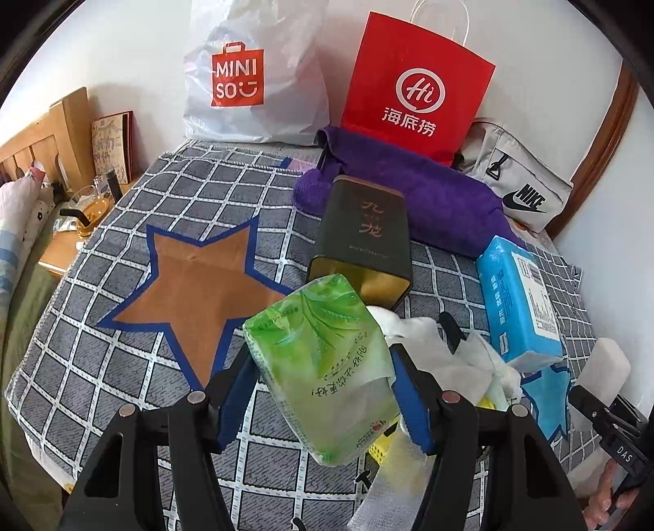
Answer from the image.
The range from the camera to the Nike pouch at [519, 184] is 371 millimeters.
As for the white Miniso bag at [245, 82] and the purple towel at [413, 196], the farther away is the purple towel.
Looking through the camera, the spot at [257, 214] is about 270 millimeters away.
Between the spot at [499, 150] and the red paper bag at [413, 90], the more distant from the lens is the spot at [499, 150].
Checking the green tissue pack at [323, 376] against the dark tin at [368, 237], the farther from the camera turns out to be the dark tin.
